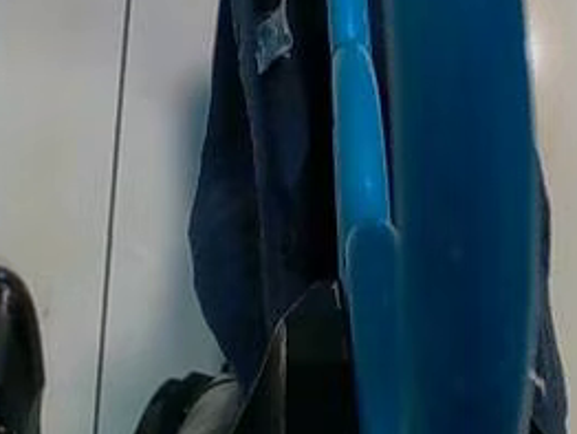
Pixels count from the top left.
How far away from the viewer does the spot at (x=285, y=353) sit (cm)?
It's roughly 8.2 centimetres from the lens.
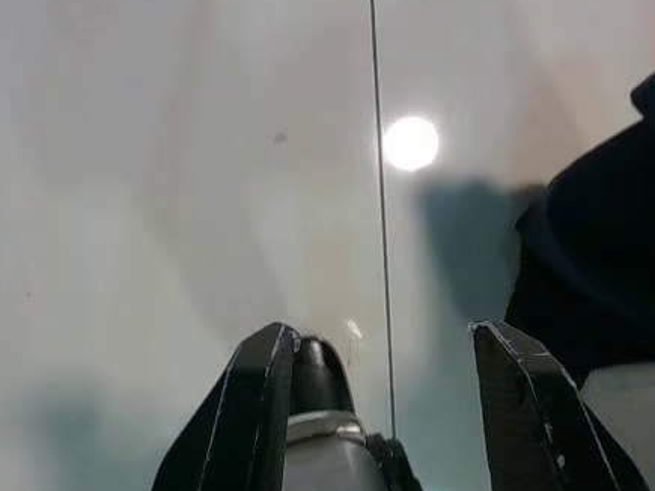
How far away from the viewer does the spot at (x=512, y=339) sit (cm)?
It's roughly 9.2 centimetres from the lens.
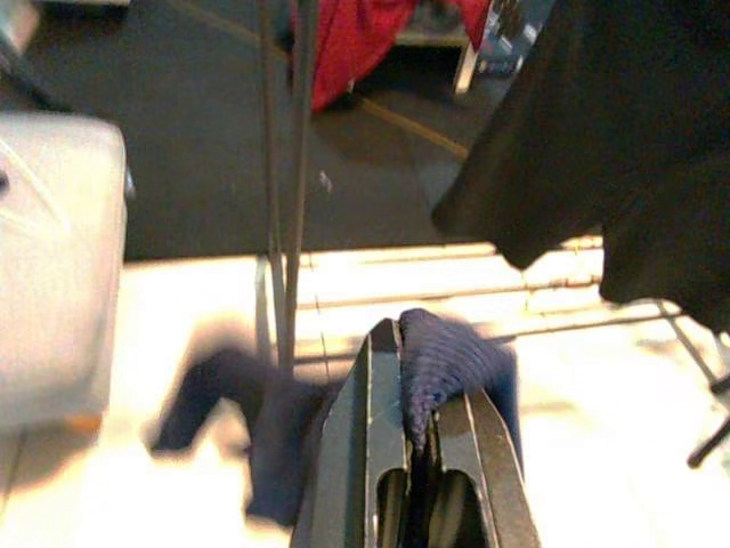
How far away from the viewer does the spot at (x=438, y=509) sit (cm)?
It's roughly 7.0 centimetres from the lens.
